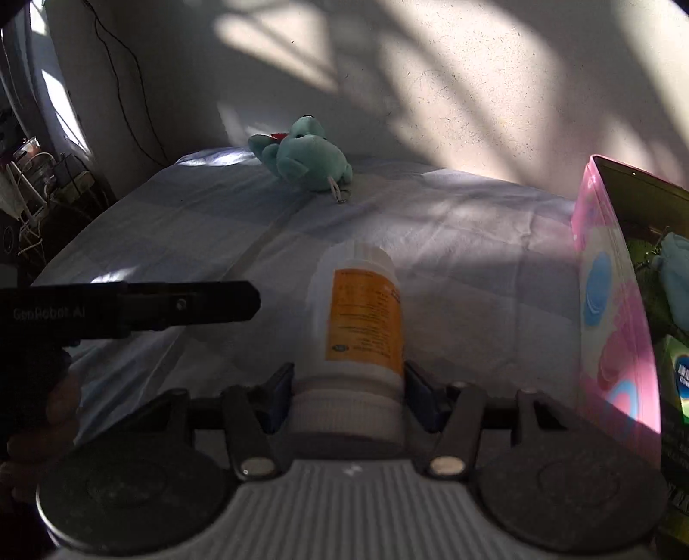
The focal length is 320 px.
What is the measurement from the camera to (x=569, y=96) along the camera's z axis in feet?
0.688

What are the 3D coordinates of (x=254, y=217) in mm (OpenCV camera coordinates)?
(-87, -70, 266)

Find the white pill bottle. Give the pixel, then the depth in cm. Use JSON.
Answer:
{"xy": [359, 327], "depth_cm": 11.6}

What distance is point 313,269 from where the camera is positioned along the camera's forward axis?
21.0 centimetres

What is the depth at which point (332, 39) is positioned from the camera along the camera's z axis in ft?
0.925

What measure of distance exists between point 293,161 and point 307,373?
22.9 cm

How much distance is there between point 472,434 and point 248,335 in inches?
5.66

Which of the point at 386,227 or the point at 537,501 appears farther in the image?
the point at 386,227

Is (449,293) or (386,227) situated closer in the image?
(449,293)

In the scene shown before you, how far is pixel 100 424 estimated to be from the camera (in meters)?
0.143

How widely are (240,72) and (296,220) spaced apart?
1.035ft

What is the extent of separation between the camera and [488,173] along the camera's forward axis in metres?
0.322

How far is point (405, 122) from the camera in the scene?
33.0cm

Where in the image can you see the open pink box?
[611, 302]

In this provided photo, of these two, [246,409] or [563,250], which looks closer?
[246,409]

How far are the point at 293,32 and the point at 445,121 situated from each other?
0.719ft

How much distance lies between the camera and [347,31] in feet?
0.877

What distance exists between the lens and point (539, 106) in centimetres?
23.6

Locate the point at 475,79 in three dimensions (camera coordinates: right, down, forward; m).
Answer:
(0.124, -0.220, 0.252)
